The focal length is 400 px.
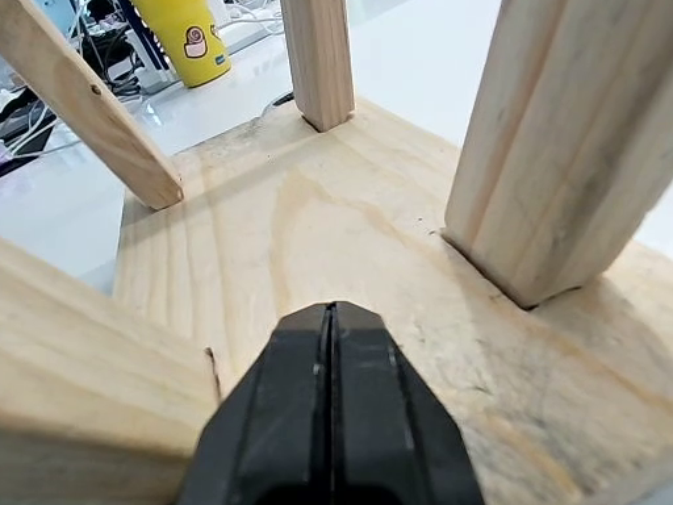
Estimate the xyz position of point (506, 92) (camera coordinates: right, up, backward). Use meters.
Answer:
(0.035, 0.032, -0.086)

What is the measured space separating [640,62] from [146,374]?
0.103 m

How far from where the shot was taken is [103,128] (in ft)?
0.563

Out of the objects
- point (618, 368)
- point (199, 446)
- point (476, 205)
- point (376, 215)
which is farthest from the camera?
point (376, 215)

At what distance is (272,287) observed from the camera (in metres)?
0.127

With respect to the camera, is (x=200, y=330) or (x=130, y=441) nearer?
(x=130, y=441)

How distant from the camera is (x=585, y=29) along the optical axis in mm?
69

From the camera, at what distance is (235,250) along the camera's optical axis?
14.8 cm

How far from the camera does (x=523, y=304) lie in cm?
9.7

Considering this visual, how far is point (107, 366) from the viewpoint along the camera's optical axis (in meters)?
0.072

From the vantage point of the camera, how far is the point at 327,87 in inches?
7.85

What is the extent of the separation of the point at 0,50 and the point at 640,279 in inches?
8.68

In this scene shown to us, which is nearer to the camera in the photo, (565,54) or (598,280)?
(565,54)

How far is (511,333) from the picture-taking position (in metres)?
0.090

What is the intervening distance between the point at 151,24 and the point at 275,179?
45.2 cm

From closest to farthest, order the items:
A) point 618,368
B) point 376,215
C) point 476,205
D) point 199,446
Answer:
point 199,446 < point 618,368 < point 476,205 < point 376,215

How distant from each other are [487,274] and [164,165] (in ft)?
0.500

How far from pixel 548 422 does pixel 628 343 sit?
2.5 centimetres

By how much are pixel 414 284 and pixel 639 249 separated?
54mm

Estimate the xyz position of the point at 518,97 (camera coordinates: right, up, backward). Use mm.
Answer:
(36, 31, -84)

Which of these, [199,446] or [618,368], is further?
[618,368]

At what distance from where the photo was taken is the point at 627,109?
0.069 m

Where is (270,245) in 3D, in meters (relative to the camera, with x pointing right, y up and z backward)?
(-0.024, 0.002, -0.144)
